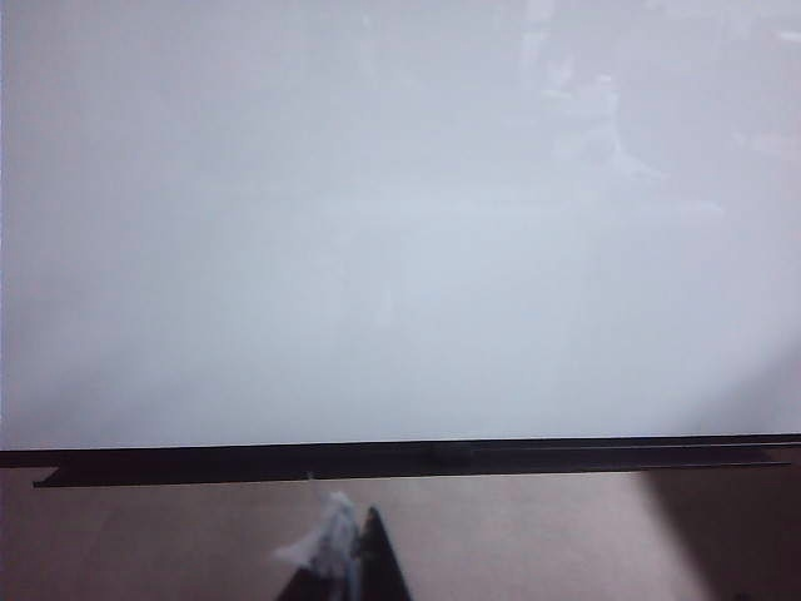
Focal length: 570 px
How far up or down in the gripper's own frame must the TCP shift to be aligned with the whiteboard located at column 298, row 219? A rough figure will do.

65 mm down

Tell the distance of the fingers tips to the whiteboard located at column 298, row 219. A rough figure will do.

331 mm

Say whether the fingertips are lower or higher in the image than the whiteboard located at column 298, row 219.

lower

